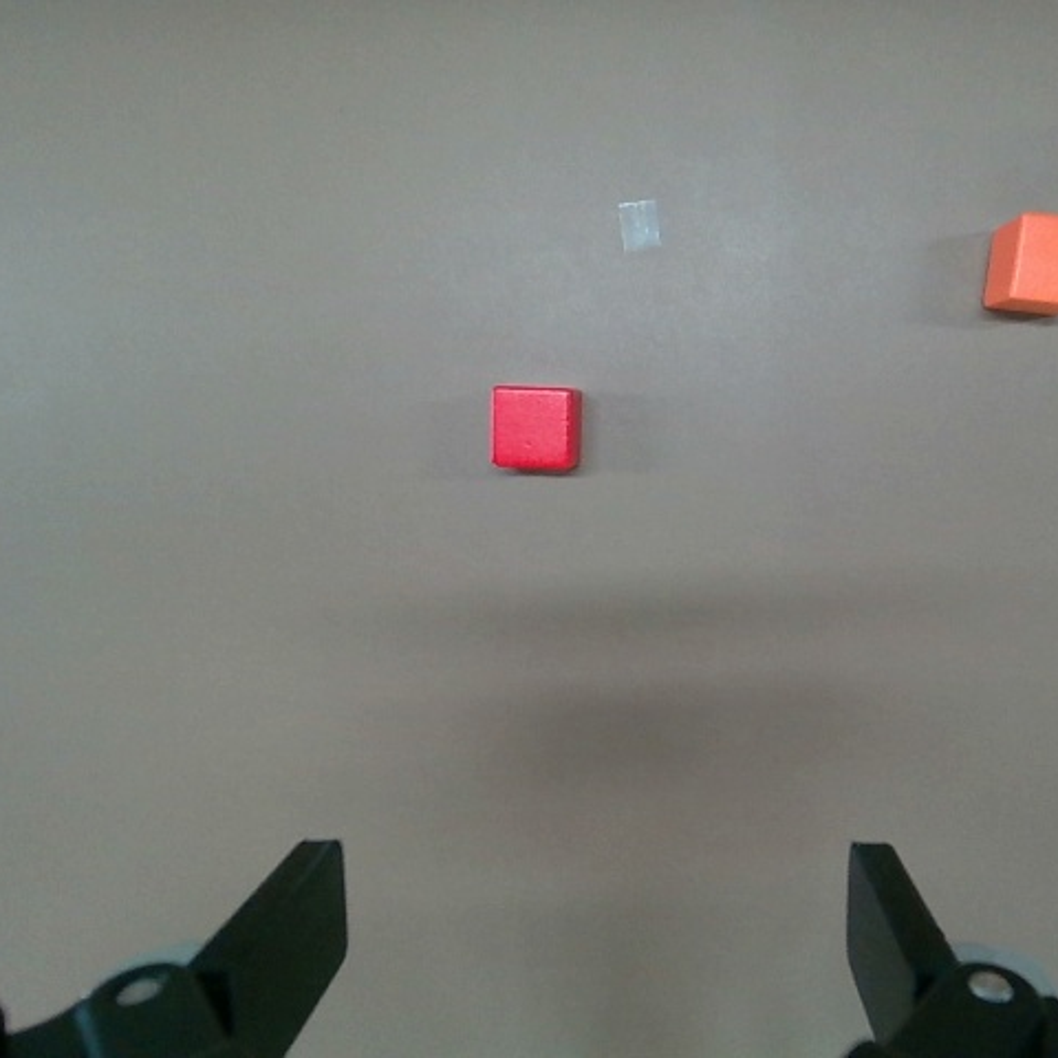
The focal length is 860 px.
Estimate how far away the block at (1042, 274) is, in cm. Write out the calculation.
Actual size ≈ 5.5 cm
Endpoints: (1038, 313), (1050, 214)
Size in the image = √((1050 - 1038)² + (313 - 214)²) = 100 px
Depth = focal length × actual size / size in the image = 860 × 5.5 / 100 = 47.3 cm
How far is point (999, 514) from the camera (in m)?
0.565
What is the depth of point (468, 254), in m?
0.544
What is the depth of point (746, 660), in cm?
58.6
